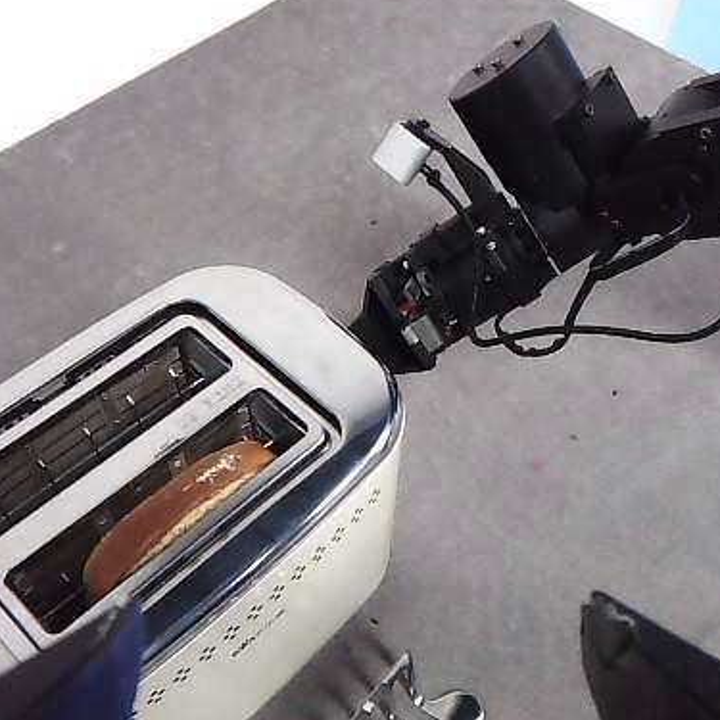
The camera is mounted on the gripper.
Given the gripper's current pointing direction, how far ahead of the fingertips is the bread at (x=219, y=475) (inches)? Answer: 9.5 inches from the fingertips.
Looking down from my wrist, is the bread at (x=219, y=475) off to my left? Answer yes or no. Answer: yes
